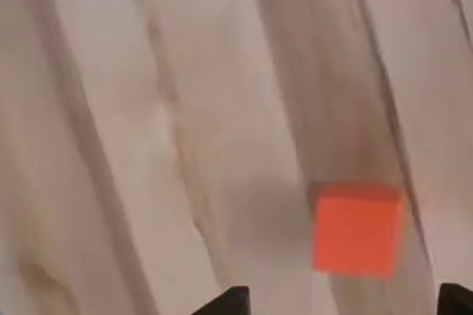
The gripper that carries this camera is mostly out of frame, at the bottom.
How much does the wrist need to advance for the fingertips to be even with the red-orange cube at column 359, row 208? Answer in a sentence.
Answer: Ignoring sideways offset, the red-orange cube at column 359, row 208 is ahead of the fingertips along the tool axis by 0.063 metres.
